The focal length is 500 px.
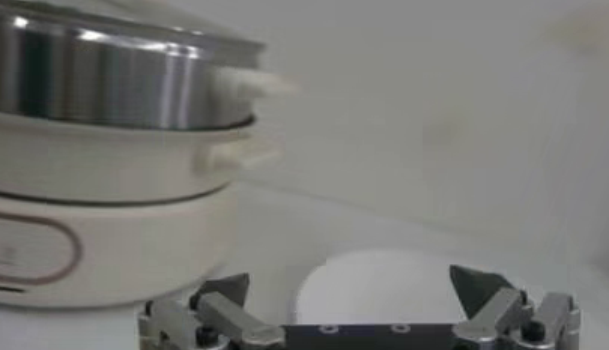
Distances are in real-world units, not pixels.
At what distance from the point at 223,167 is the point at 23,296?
6.78 inches

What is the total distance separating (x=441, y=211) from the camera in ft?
2.45

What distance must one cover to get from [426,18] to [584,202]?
35.4cm

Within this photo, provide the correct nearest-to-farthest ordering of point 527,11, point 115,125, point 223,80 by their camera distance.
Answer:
point 115,125 → point 223,80 → point 527,11

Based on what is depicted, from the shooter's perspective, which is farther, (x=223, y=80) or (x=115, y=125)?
(x=223, y=80)

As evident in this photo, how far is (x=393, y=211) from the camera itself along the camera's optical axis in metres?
0.76

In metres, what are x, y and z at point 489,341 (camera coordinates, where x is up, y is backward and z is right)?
(-0.051, -0.151, 0.057)

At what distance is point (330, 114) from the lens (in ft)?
2.47

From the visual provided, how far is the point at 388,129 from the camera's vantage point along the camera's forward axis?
2.425ft

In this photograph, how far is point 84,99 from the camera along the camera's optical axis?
1.075ft

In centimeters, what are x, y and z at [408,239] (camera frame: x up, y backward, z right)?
(-8.7, -66.9, 14.2)

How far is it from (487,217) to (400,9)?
0.33 meters

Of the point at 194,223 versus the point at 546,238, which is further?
the point at 546,238

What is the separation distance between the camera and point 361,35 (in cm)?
72.7

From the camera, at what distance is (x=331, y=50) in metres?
0.74

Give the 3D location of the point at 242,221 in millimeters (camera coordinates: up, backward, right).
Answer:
(-58, -629, -76)

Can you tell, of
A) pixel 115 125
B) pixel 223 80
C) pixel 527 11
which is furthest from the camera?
pixel 527 11

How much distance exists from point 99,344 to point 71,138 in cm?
14.8

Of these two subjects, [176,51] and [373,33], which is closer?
[176,51]

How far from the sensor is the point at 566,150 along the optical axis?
0.70 metres

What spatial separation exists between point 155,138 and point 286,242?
268mm

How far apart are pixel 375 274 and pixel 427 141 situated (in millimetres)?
291

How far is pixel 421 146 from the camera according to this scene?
0.73m
